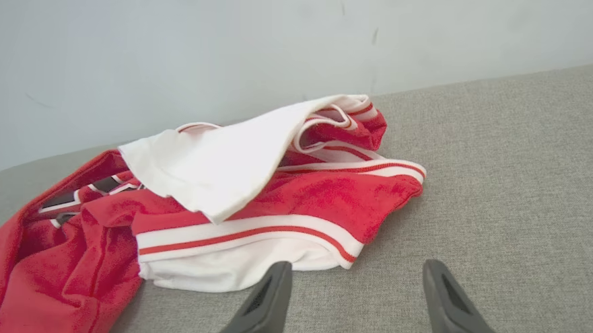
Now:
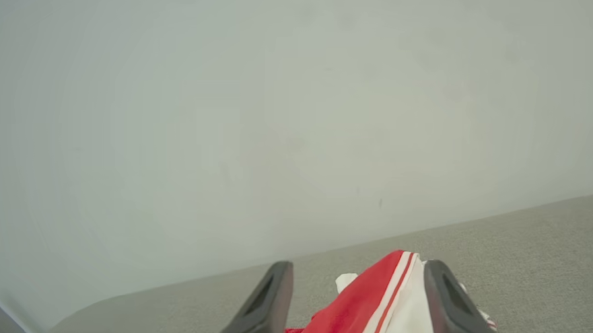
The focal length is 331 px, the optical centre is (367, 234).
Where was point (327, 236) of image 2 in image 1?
[295, 87]
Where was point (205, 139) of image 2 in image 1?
out of view
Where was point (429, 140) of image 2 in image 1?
out of view
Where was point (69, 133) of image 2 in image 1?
out of view
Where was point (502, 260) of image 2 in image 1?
[572, 151]
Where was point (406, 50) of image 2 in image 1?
out of view
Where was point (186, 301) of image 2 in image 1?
hidden
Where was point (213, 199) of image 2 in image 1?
[122, 21]
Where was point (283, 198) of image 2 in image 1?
[226, 23]
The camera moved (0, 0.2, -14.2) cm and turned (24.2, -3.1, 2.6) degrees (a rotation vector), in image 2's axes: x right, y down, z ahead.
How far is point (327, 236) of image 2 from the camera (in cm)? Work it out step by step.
In image 1: (295, 87)
Lens distortion: small
Corrected for the turn = (295, 87) rotated by (-24.2, 3.1, -2.6) degrees = (316, 239)
Shift in x = 316 - 327 = -11 px
Pixels from centre = 316 - 367 = -51 px
Depth = (focal length × move right - pixels from centre × move ahead) / shift = (331 × 0 - (-51) × (-14.2)) / (-11) = (0 - 724.2) / (-11) = -724.2 / (-11) = 65.8 cm
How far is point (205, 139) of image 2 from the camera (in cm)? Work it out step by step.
In image 1: out of view, so can't triangulate
Estimated depth ≈ 59.2 cm
